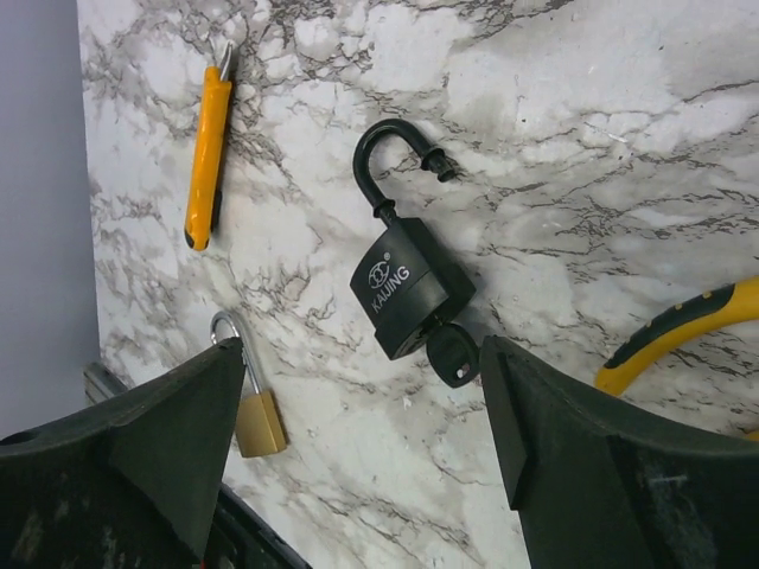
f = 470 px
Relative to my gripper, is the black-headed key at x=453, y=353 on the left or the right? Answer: right
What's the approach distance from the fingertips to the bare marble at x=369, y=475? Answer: 1.7 cm
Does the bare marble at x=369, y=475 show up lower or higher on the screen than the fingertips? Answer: lower
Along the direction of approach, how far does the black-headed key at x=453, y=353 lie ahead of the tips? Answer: 3.2 cm
